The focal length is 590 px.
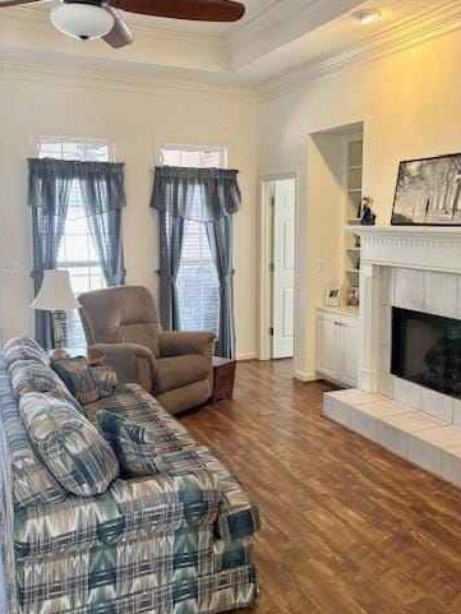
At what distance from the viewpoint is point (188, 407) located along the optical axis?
510 centimetres

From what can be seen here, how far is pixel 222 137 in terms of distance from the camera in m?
6.62

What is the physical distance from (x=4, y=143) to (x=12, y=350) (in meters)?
2.76

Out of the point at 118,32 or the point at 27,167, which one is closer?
the point at 118,32

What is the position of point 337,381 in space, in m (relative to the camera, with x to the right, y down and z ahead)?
(1.07, 0.73, 5.89)

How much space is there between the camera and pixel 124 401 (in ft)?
13.2

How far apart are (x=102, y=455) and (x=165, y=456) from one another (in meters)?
0.50

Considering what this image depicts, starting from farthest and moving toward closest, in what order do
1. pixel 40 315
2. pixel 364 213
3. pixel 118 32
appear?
pixel 40 315 → pixel 364 213 → pixel 118 32

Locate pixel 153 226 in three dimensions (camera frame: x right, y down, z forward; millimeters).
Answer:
(-814, -861, 6351)

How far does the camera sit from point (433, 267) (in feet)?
13.9

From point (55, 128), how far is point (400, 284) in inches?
144

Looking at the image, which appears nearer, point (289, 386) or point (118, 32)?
point (118, 32)

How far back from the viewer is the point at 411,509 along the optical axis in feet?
11.3

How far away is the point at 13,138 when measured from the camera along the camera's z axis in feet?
18.7

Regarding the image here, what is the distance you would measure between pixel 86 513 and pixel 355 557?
143 centimetres

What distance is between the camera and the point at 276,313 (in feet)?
23.2

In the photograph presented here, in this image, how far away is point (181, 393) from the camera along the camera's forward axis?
501 cm

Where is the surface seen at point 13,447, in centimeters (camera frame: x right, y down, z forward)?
(-86, 56, 245)

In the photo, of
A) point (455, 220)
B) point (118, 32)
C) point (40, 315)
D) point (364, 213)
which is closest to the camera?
point (118, 32)

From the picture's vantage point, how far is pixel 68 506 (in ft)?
7.45

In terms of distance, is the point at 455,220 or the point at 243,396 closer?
the point at 455,220

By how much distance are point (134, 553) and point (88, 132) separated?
4.67 metres

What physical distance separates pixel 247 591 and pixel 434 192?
296cm
